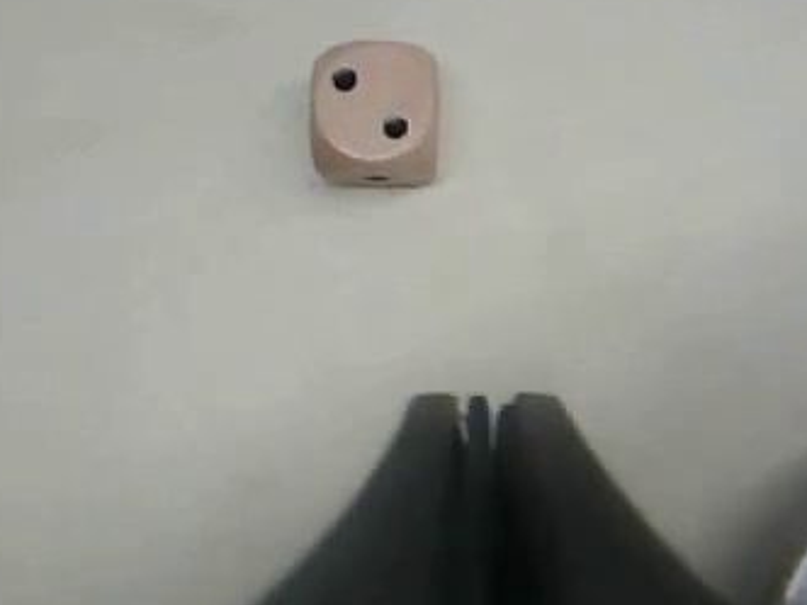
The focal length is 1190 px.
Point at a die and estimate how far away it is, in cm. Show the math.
Position in the image: (375, 86)
Edge pixels: (312, 114), (438, 114)
Size in the image = 438 - 312 = 126 px
True size ≈ 2.8 cm
Distance = focal length · true size / size in the image = 1190 · 2.8 / 126 = 26.4 cm
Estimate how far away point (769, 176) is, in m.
0.304
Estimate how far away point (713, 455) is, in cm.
29.4
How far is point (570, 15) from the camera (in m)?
0.306
